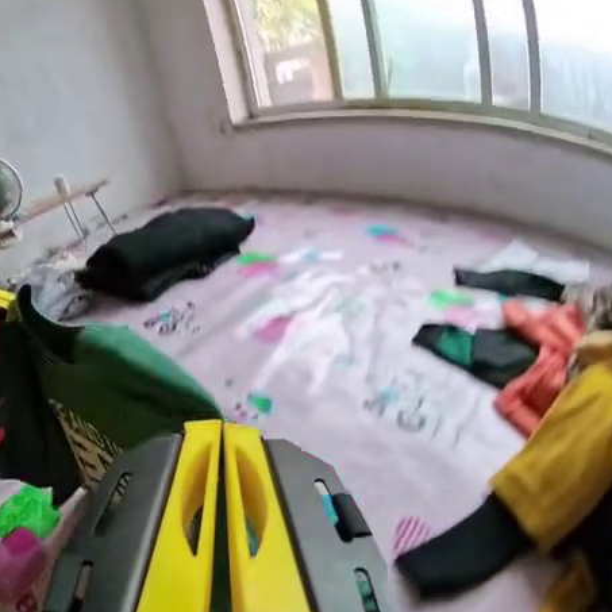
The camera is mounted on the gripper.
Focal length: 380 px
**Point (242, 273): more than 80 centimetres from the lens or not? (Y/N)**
Y

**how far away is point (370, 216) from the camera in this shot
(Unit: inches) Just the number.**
81.6

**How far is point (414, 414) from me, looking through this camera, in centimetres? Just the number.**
83.7

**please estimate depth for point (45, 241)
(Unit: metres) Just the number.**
2.027

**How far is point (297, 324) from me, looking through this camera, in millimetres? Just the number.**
1196

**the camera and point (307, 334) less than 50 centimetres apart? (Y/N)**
N

